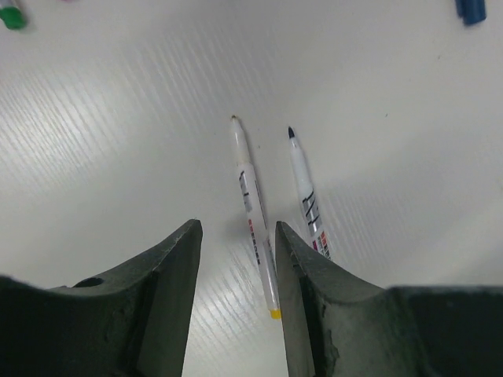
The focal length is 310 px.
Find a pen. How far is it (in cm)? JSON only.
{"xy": [257, 227], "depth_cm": 18.9}
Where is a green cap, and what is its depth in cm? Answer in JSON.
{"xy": [16, 21], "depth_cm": 16.4}
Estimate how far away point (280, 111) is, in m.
0.187
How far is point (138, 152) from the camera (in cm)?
18.2
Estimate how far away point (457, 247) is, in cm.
21.1
